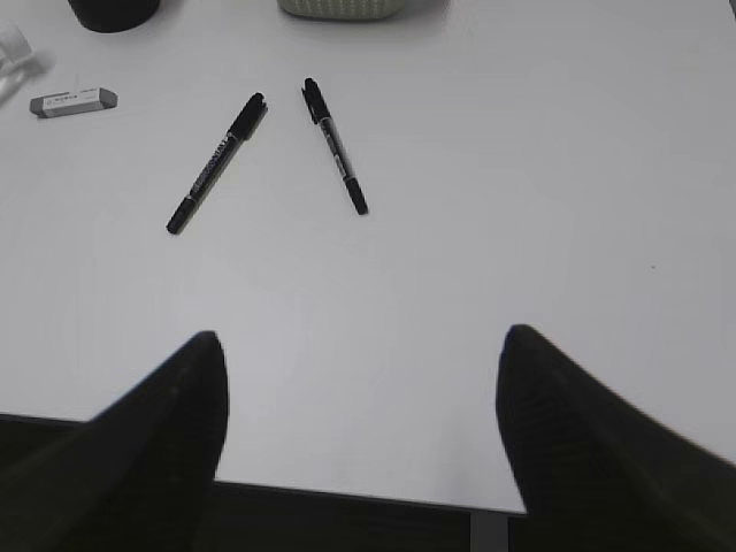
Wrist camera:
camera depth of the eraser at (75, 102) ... 17.6 inches.
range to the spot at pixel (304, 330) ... 13.9 inches.
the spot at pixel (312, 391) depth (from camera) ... 13.1 inches.
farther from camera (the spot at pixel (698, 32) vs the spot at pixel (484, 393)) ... The spot at pixel (698, 32).
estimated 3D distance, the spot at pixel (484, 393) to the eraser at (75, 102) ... 14.9 inches.
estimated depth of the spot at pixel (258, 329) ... 13.9 inches.
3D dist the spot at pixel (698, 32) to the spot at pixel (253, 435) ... 18.8 inches.
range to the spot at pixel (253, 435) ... 12.6 inches.
